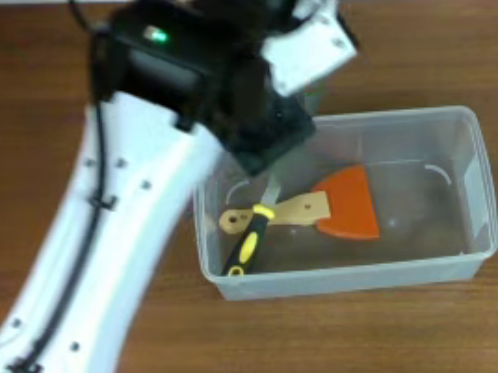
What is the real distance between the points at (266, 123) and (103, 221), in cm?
22.5
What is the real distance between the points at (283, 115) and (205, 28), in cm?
18.8
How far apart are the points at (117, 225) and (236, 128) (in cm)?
21.5
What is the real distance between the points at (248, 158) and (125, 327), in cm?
21.0
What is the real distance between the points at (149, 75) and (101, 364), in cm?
15.7
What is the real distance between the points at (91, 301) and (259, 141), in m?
0.24
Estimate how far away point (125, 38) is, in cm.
45.8
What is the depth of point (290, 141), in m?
0.66
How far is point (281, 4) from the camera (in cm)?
53.2
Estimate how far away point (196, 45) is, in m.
0.45
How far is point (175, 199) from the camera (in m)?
0.47
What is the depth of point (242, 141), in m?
0.64
